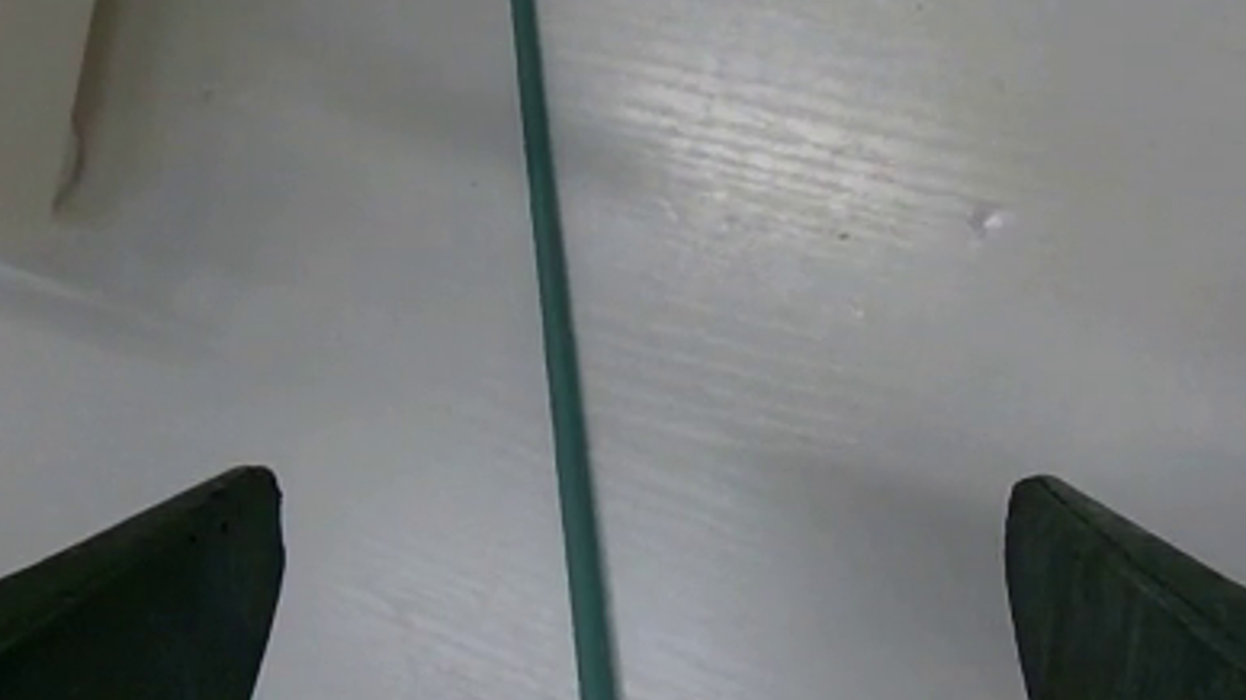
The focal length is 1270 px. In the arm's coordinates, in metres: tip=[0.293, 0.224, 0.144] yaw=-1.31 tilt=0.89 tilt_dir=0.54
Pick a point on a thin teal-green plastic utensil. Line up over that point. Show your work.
Thin teal-green plastic utensil: at (553, 354)
Spot straight below the gripper: (857, 412)
Offset right in the image ≈ -0.069 m
Offset up in the image ≈ 0.011 m
Image right, in the arm's axes = (cos(yaw), sin(yaw)) = (cos(-1.31), sin(-1.31)) = (0.258, -0.966)
Image up, in the arm's axes = (-sin(yaw), cos(yaw)) = (0.966, 0.258)
Move = offset right × image right + offset up × image up = -0.069 × (0.258, -0.966) + 0.011 × (0.966, 0.258) = (-0.007, 0.069) m
New position = tip + move = (0.293, 0.224) + (-0.007, 0.069) = (0.286, 0.293) m
Distance to move = √((-0.007)² + 0.069²) = 0.069 m
Already lined up (within 0.02 m)? 0.069 ≥ 0.02, so no
